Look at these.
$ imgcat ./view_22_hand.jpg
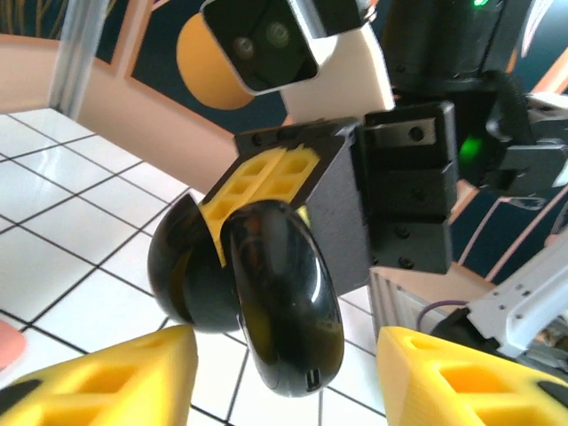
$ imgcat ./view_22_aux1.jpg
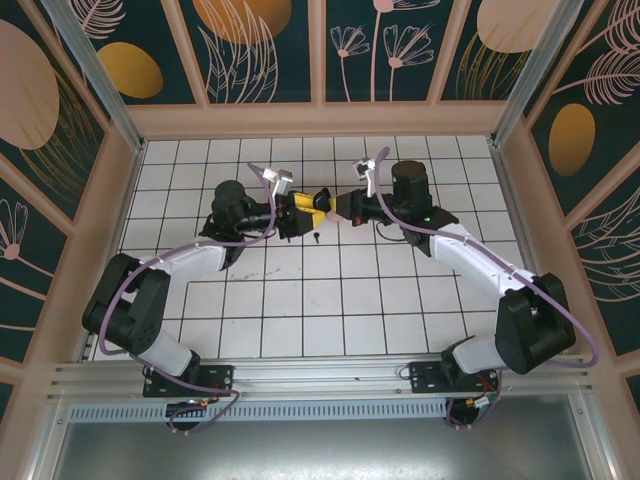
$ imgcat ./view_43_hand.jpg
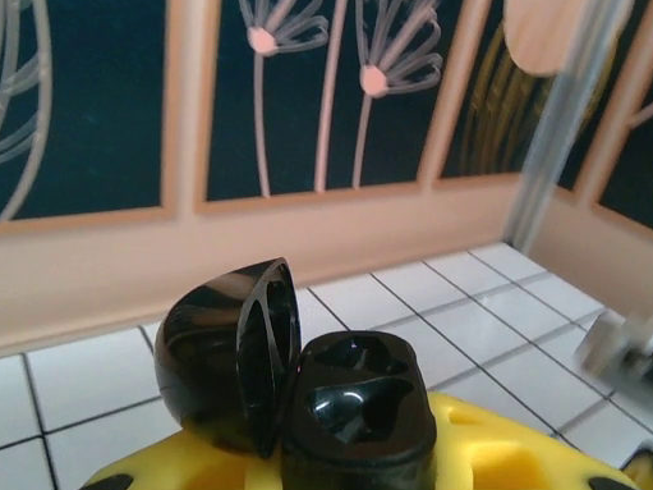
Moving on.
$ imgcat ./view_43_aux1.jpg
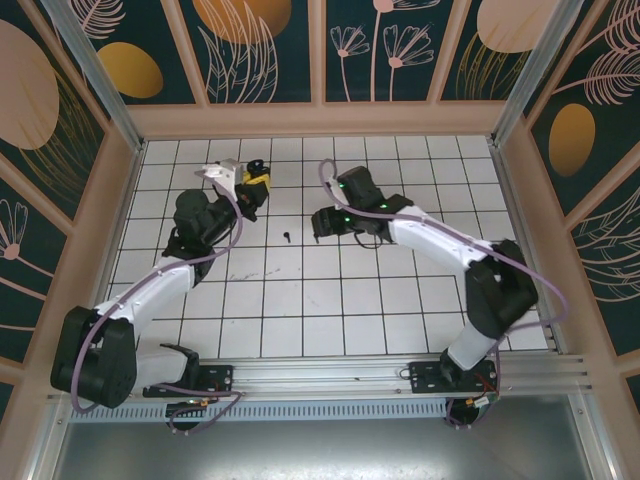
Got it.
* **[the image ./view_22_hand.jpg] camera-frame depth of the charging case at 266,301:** 0.073 m
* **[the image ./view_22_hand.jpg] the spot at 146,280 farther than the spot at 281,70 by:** 0.280 m
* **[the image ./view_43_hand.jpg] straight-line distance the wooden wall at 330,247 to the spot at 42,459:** 0.387 m
